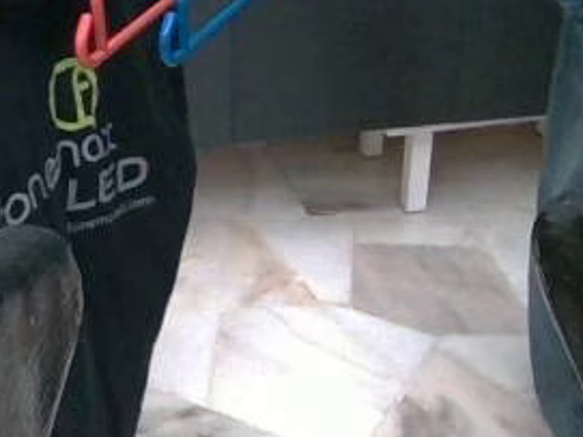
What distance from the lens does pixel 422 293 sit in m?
1.474

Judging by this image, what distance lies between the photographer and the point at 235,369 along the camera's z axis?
1.290 m

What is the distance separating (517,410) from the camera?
1235mm

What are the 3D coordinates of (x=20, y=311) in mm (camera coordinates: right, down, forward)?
(-25, 8, 76)

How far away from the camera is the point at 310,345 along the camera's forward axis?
134.6cm

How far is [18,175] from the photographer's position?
62.2cm

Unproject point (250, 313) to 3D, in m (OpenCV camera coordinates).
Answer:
(-0.074, 0.155, 1.410)

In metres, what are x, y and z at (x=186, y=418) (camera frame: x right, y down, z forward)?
(-0.154, 0.284, 1.197)

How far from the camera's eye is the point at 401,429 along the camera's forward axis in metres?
1.192

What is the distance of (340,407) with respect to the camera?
48.38 inches

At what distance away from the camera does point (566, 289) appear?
0.323 feet

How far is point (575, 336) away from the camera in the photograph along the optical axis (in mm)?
98
